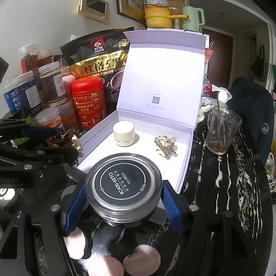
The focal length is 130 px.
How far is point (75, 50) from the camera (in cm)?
31.6
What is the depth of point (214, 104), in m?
0.483
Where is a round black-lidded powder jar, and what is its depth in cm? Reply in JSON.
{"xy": [124, 187], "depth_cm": 10.0}
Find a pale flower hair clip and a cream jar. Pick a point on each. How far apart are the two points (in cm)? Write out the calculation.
Pale flower hair clip: at (166, 147), depth ≈ 27.5 cm
Cream jar: at (123, 133), depth ≈ 30.3 cm
Difference across the image ≈ 9.9 cm
Depth difference = 30.3 - 27.5 = 2.8 cm
Straight-line distance = √(difference across the image² + depth difference²) = √(9.9² + 2.8²) = 10.3 cm
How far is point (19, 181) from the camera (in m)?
0.074
